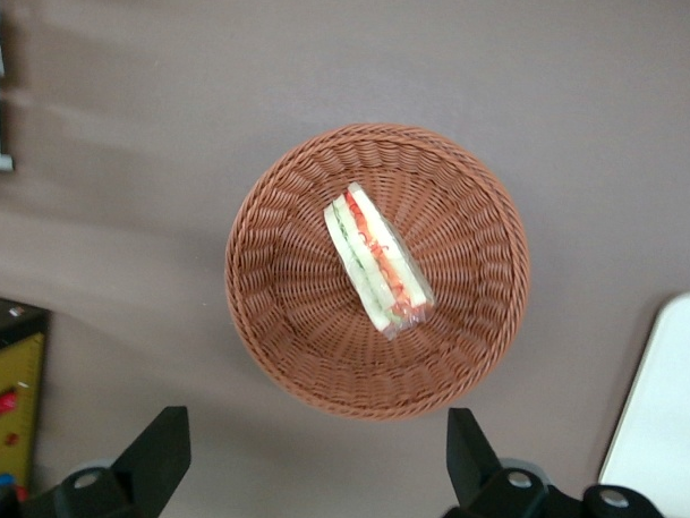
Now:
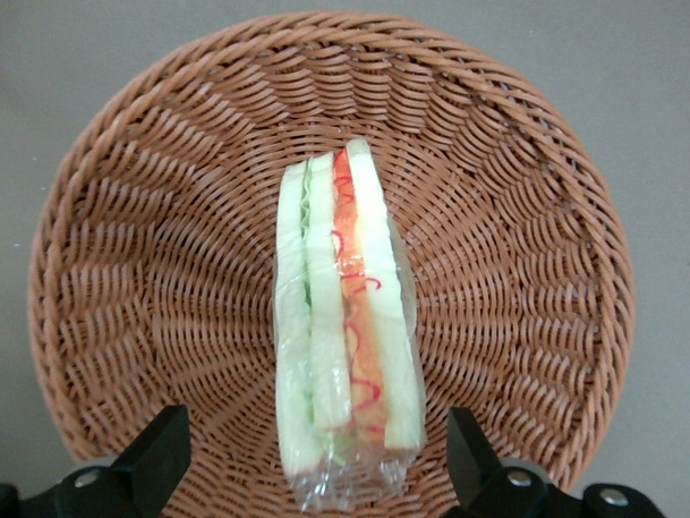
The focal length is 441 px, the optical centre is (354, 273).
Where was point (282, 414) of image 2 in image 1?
[369, 310]
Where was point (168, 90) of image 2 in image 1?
[260, 200]
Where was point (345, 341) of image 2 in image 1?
[382, 275]
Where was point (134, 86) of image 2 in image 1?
[245, 205]
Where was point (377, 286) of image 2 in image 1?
[387, 248]
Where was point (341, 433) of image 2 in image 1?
[394, 308]
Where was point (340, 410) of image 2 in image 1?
[390, 300]
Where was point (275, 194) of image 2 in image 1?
[323, 225]
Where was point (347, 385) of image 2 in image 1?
[389, 290]
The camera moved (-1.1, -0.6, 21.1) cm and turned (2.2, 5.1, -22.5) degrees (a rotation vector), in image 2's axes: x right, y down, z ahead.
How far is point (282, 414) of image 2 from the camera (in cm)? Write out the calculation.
In image 1: (369, 310)
Lens distortion: small
Without the rotation = (369, 310) rotated by (-2.2, -5.1, 22.5) degrees = (312, 322)
Shift in y = 322 − 414 = -92 px
Pixels from centre = 322 − 273 = 49 px
Depth = (focal length × move down − pixels from centre × move ahead) ÷ shift = (441 × (-0.6) − 49 × 21.1) ÷ (-92) = (-264.6 − 1033.9) ÷ (-92) = -1298.5 ÷ (-92) = 14.1 cm
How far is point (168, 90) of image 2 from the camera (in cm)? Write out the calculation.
In image 1: (260, 200)
Lens distortion: small
Without the rotation = (260, 200) rotated by (-2.2, -5.1, 22.5) degrees = (253, 177)
Shift in y = 177 − 90 = 87 px
Pixels from centre = 177 − 273 = -96 px
Depth = (focal length × move down − pixels from centre × move ahead) ÷ shift = (441 × (-0.6) − (-96) × 21.1) ÷ 87 = (-264.6 − (-2025.6)) ÷ 87 = 1761 ÷ 87 = 20.2 cm
